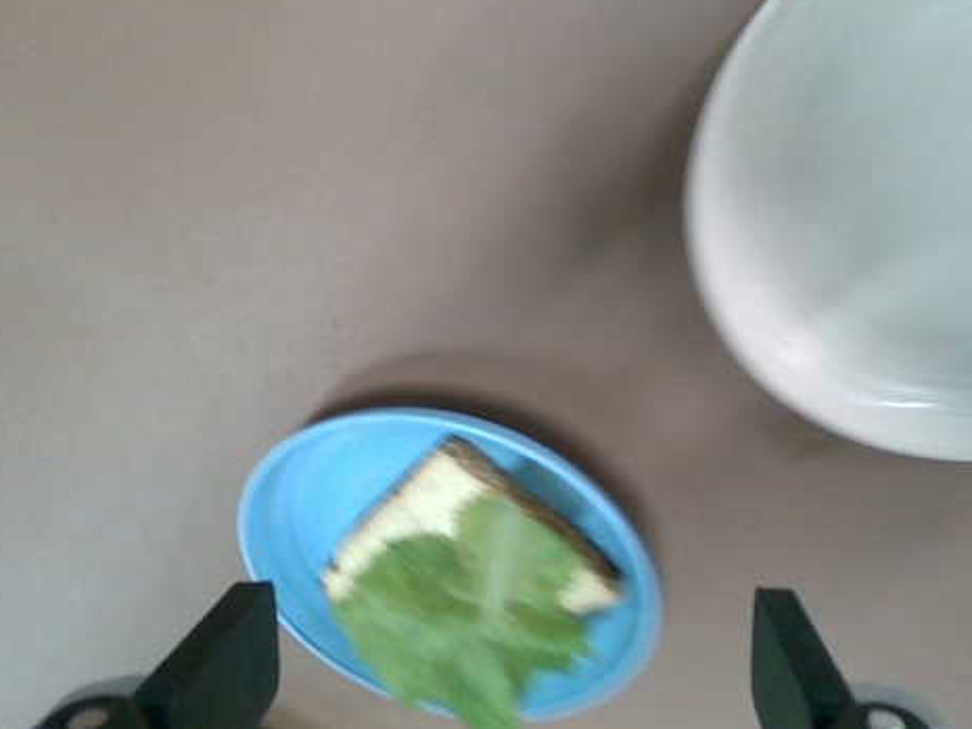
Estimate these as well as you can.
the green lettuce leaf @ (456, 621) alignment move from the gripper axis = 0.043 m to the left and 0.109 m down.
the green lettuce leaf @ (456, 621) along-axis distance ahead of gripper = 0.201 m.
